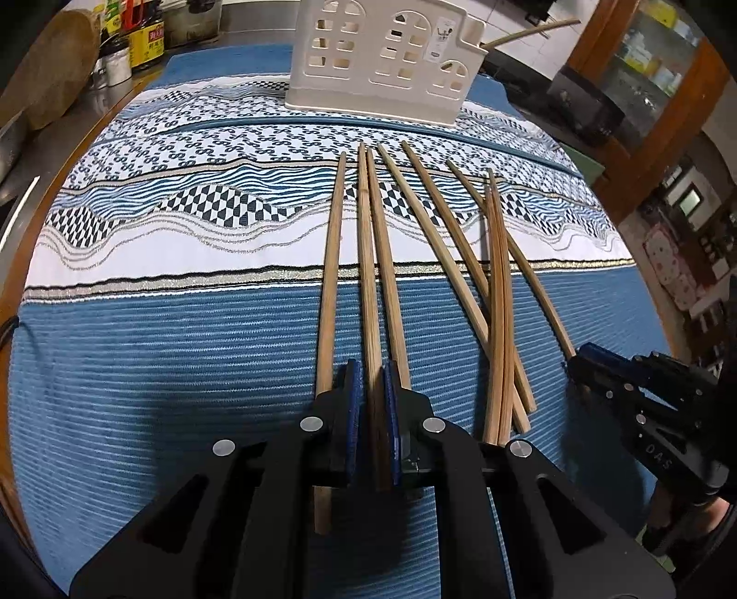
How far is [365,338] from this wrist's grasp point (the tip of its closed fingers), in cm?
1.6

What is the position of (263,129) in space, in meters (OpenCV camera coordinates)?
(-0.094, -0.146, 0.203)

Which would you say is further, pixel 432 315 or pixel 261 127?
pixel 261 127

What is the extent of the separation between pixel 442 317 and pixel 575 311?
131mm

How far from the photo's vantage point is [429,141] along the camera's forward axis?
0.820 feet

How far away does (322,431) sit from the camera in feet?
0.239

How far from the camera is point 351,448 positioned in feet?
0.230

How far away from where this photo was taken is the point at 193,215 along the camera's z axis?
0.484 ft

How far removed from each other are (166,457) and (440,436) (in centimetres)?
11.6

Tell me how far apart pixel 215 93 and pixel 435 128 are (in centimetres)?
25.5

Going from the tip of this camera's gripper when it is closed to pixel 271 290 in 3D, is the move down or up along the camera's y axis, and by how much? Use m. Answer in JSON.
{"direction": "up", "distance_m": 0.038}

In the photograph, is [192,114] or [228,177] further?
[192,114]

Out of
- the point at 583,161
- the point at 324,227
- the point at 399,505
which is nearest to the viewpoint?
the point at 399,505

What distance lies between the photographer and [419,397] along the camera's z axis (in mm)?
95

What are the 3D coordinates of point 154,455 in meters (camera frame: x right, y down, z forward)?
(-0.097, 0.071, 0.084)

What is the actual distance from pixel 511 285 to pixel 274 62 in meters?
0.439

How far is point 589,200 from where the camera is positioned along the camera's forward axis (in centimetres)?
32.2

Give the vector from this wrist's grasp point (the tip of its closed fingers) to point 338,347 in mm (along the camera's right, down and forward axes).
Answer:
(-16, -11, 2)

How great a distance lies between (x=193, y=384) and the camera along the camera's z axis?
10.6 cm

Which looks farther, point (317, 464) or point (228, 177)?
point (228, 177)

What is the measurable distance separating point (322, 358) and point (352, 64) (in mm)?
250

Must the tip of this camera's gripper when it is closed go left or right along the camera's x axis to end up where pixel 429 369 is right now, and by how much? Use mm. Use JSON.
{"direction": "right", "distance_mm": 30}

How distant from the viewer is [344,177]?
19.1 centimetres

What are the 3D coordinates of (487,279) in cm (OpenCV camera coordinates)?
(7.6, -1.2, 17.5)

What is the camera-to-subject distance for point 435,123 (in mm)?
269

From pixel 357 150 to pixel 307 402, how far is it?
0.638ft

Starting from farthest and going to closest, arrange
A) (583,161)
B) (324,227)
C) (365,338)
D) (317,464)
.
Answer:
(583,161)
(324,227)
(365,338)
(317,464)
